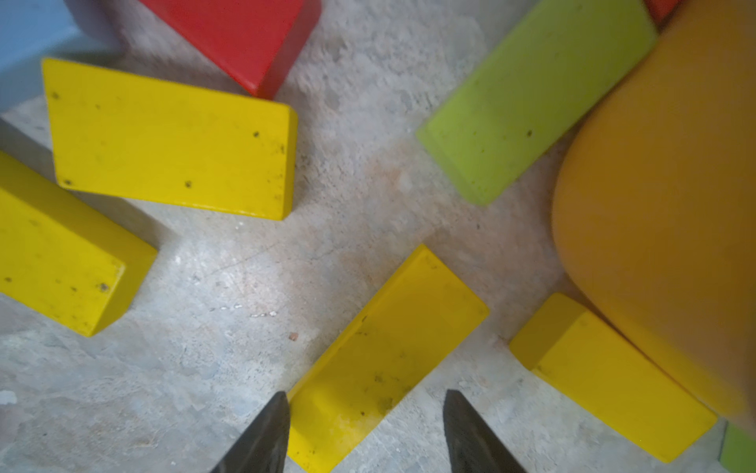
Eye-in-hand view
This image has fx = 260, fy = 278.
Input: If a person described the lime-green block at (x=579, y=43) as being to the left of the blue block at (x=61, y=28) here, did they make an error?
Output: yes
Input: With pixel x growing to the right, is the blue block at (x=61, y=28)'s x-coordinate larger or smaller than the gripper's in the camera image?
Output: smaller
